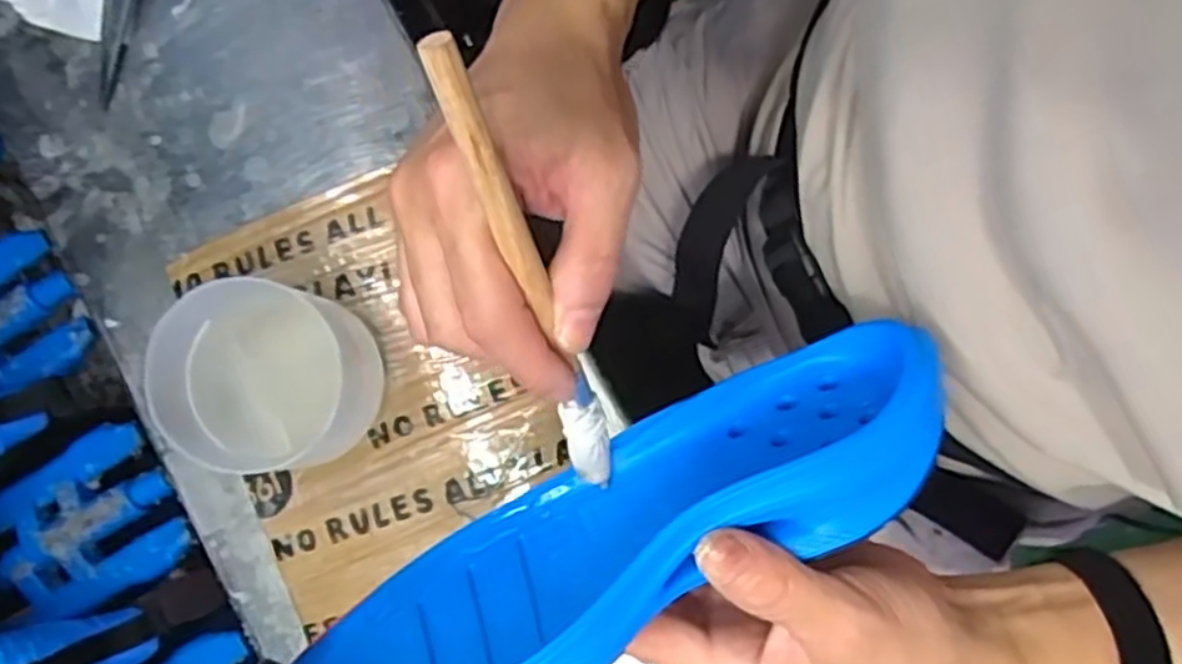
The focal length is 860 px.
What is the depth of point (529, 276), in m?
0.277
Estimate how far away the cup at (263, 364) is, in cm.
42.8
